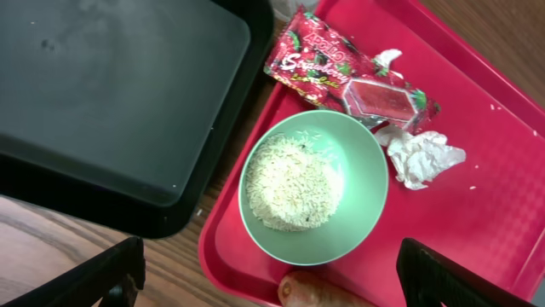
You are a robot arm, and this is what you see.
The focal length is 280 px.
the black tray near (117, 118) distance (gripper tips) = 0.17 m
